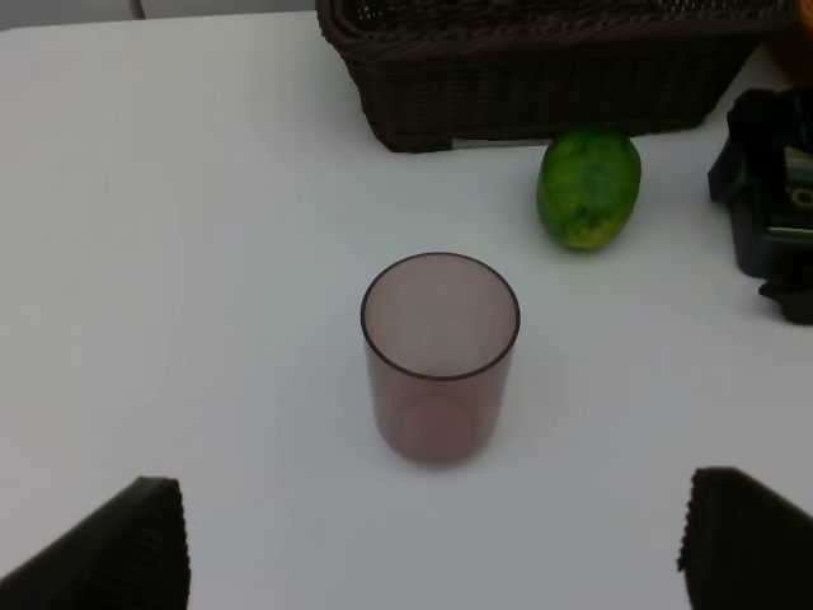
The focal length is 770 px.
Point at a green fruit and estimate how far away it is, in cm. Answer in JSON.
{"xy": [588, 184], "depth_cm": 44.9}
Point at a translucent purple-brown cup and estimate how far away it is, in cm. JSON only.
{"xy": [438, 310], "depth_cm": 38.0}
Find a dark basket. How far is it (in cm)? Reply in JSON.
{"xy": [445, 70], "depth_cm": 48.5}
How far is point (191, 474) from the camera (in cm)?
40.4
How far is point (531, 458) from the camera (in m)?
0.407
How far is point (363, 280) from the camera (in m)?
0.479
